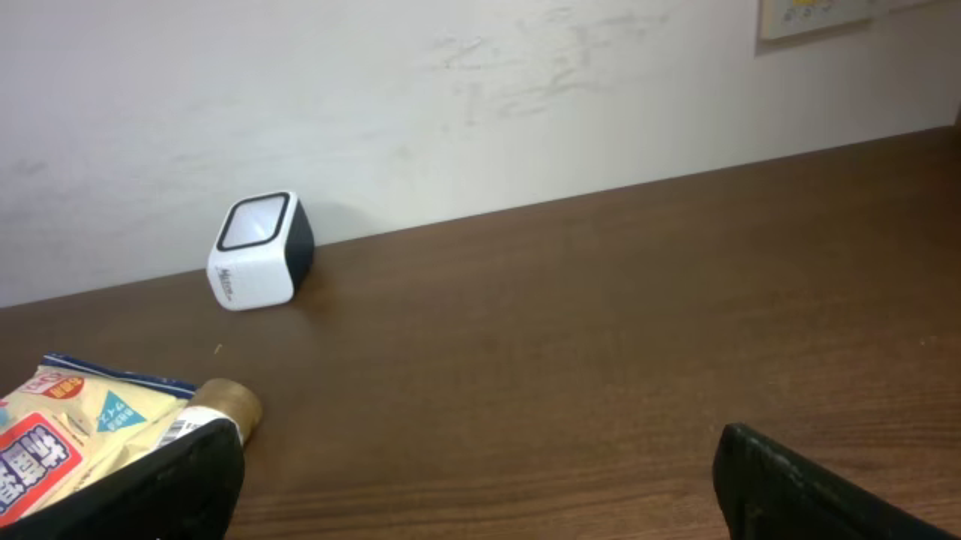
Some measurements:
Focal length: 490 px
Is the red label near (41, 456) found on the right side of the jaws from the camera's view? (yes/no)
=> No
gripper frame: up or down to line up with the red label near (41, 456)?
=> Down
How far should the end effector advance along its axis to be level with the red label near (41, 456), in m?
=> About 0.137 m
